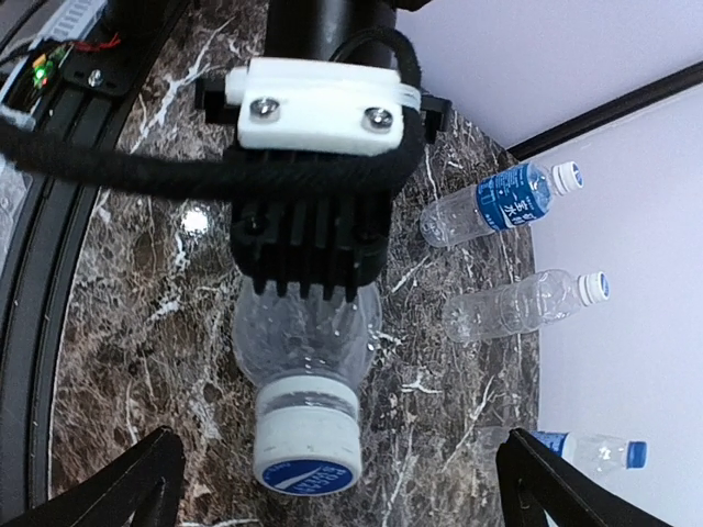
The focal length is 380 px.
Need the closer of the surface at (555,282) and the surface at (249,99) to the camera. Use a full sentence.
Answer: Comparing the surface at (555,282) with the surface at (249,99), the nearer to the camera is the surface at (249,99).
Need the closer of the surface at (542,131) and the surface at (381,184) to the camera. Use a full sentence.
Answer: Comparing the surface at (542,131) with the surface at (381,184), the nearer to the camera is the surface at (381,184).
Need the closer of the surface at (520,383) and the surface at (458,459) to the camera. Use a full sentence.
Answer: Comparing the surface at (520,383) with the surface at (458,459), the nearer to the camera is the surface at (458,459).
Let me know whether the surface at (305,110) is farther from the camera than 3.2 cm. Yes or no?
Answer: yes
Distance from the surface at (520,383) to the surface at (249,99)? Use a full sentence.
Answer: The straight-line distance between the surface at (249,99) and the surface at (520,383) is 61.8 cm.
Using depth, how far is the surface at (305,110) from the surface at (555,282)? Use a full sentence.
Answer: Measured in 3D, the distance from the surface at (305,110) to the surface at (555,282) is 35.4 cm.
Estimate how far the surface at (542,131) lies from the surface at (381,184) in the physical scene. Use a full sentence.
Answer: A string stretched from the surface at (381,184) to the surface at (542,131) would measure 82.8 cm.
